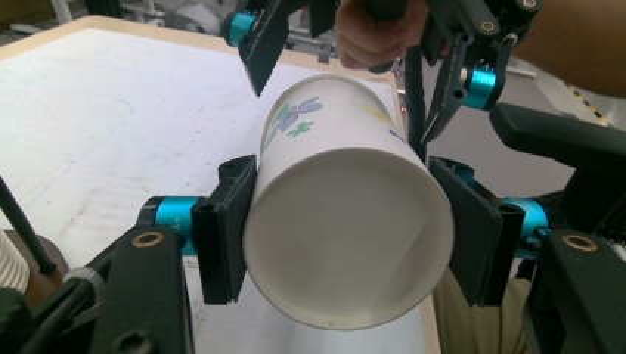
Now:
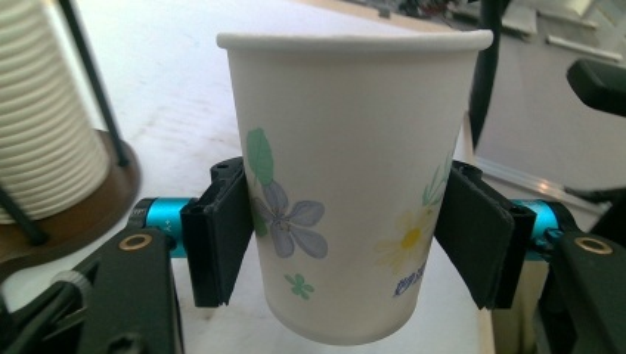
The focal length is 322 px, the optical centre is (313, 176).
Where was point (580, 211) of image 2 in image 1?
hidden
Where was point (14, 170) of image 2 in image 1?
out of view
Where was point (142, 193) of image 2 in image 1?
hidden
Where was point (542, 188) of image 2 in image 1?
hidden
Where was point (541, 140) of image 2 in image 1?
[480, 156]
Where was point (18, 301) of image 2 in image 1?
out of view
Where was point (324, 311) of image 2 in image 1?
out of view
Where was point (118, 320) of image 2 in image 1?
on the gripper
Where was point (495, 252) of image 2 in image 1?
on the gripper
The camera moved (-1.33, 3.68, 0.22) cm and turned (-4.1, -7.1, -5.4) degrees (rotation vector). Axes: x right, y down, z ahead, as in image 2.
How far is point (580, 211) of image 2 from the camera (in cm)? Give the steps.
Match in image 1: hidden, so can't triangulate
Depth by eye ~ 106.6 cm
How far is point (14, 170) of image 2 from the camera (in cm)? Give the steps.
Match in image 1: out of view, so can't triangulate
Depth by eye ~ 15.3 cm
